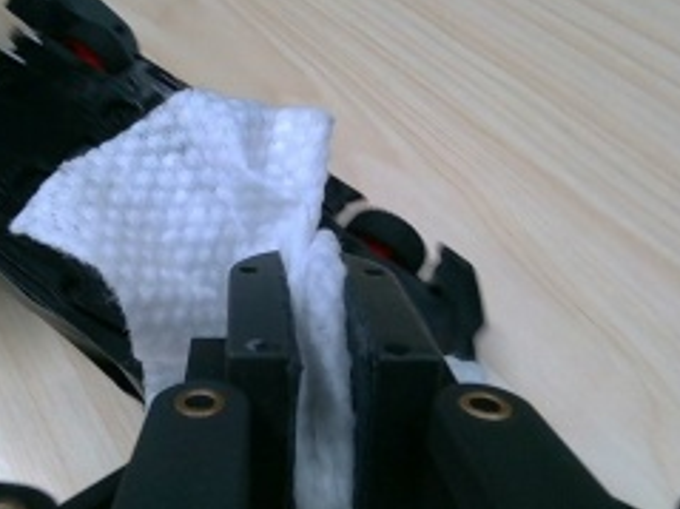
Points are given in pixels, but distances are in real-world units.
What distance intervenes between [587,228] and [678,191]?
0.104ft

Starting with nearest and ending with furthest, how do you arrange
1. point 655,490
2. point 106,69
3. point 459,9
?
1. point 655,490
2. point 106,69
3. point 459,9

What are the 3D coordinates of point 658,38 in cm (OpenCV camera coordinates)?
(11.0, -7.6, 23.6)

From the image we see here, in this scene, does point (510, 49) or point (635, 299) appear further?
point (510, 49)

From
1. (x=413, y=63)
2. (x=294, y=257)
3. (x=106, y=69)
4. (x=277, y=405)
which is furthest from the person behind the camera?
(x=413, y=63)

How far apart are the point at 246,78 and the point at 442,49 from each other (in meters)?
0.070

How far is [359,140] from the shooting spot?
7.78 inches

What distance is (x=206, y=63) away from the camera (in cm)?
21.7

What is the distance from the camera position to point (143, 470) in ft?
0.181

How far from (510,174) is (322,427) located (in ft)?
0.426

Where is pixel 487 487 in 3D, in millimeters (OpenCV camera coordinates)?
(13, 21, 57)

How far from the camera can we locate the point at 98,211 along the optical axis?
8.7 cm

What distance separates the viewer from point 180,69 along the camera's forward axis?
0.705 feet

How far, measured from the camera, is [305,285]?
9.1cm

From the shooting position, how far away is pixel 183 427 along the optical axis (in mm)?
62

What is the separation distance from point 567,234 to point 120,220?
13.1cm

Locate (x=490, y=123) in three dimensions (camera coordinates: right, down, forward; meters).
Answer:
(0.046, -0.041, 0.205)

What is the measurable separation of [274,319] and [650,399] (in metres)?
0.111

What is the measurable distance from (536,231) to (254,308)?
120mm

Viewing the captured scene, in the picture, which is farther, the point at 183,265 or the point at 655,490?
the point at 655,490

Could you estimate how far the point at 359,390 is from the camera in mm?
78

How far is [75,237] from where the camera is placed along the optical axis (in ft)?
0.282
